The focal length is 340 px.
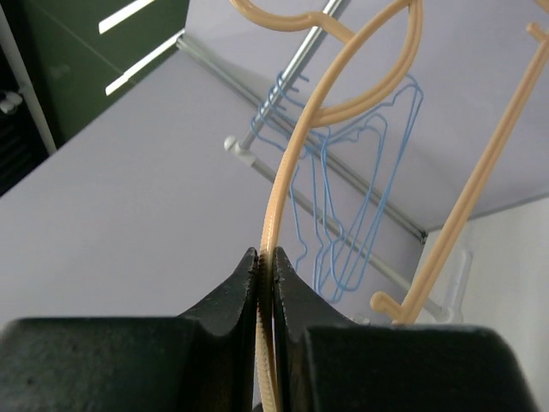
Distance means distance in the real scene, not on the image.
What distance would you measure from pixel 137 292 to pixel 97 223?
0.588 feet

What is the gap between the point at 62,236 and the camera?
2.358ft

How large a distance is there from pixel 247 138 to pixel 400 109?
0.43m

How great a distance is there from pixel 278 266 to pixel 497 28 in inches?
27.05

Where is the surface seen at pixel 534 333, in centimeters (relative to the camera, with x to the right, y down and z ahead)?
(44.9, 21.5, 57.2)

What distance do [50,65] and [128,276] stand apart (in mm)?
1653

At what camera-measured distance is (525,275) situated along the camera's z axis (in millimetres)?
661

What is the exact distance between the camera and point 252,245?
2.865ft

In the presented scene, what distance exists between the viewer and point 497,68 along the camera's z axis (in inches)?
24.57

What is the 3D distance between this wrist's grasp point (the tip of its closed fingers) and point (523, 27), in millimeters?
673

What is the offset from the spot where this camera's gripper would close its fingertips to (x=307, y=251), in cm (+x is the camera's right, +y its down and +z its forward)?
(9.5, 9.9, 78.3)

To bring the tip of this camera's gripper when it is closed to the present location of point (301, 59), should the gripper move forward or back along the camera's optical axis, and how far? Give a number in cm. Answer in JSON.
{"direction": "forward", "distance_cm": 24.9}

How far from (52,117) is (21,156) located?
1.639 ft

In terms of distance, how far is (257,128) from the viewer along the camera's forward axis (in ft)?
1.76

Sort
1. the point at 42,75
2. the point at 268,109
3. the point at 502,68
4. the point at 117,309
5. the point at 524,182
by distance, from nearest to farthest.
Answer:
the point at 268,109
the point at 502,68
the point at 117,309
the point at 524,182
the point at 42,75

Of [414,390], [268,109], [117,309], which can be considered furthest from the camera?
[117,309]

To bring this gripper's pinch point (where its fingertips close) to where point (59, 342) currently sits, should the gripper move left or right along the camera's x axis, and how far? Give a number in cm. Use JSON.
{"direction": "left", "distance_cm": 1.8}

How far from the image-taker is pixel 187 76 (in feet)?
3.08

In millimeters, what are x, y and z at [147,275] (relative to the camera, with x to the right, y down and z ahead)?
(-289, 152, 759)

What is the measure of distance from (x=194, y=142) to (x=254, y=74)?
254 mm

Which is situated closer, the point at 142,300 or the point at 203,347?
the point at 203,347

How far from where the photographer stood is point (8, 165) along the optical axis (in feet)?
7.92

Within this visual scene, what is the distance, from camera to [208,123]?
0.92 m

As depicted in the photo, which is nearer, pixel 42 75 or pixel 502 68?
pixel 502 68

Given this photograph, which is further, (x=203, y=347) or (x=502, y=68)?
(x=502, y=68)

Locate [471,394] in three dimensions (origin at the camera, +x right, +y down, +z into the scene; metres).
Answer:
(0.018, 0.017, 0.030)

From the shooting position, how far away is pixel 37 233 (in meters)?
0.70
